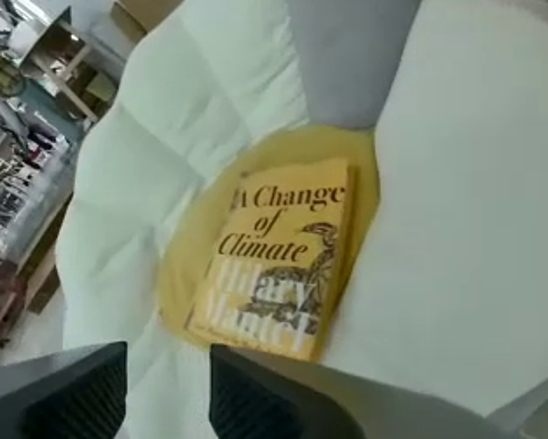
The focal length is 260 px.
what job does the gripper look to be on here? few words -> Picking up or placing a book
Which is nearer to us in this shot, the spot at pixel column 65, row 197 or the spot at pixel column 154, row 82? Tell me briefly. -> The spot at pixel column 154, row 82, it seems.
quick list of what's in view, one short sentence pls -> A yellow book on a padded white, grey and yellow flower-like cushion, dark gripper fingers, and clutter in the background.
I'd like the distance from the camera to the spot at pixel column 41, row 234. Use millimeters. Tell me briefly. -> Estimated at 1302 mm.
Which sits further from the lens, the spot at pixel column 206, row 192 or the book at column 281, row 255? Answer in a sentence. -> That would be the spot at pixel column 206, row 192.
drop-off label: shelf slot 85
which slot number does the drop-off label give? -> The label gives shelf slot 85.
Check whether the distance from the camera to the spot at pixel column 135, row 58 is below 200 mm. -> no
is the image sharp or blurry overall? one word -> Blurry
